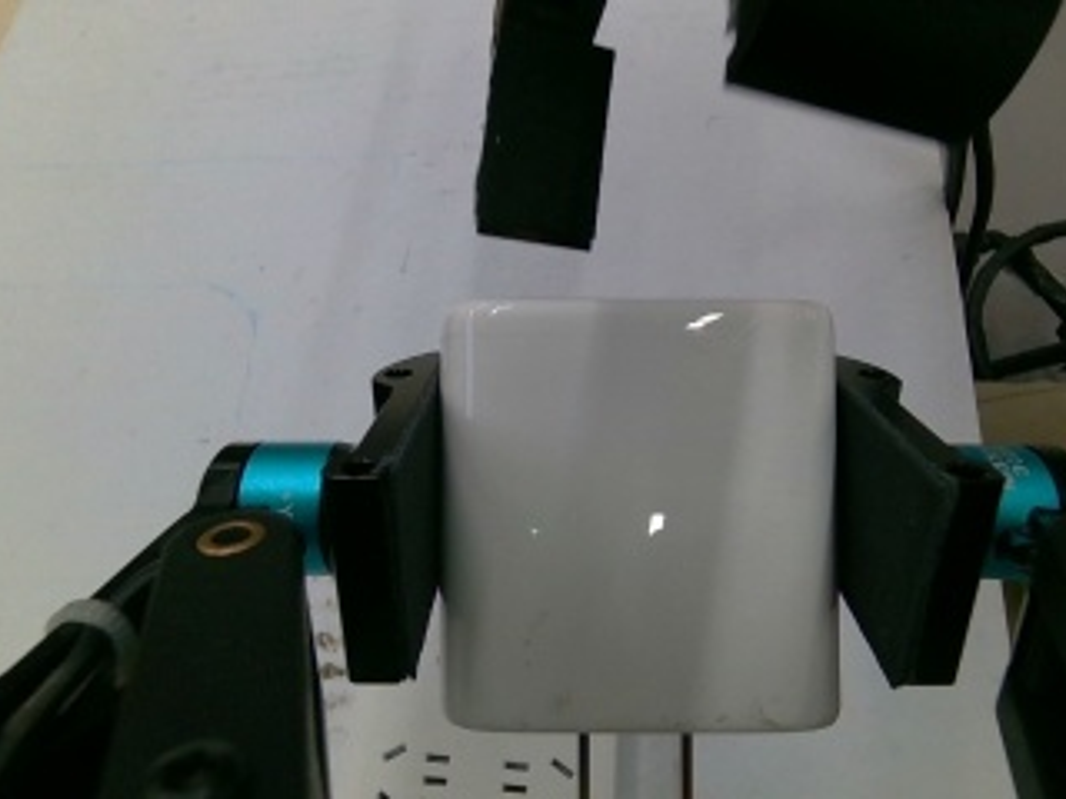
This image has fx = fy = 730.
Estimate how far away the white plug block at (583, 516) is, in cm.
8.8
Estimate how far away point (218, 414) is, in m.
0.310
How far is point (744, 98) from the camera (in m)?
0.341
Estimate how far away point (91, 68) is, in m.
0.395
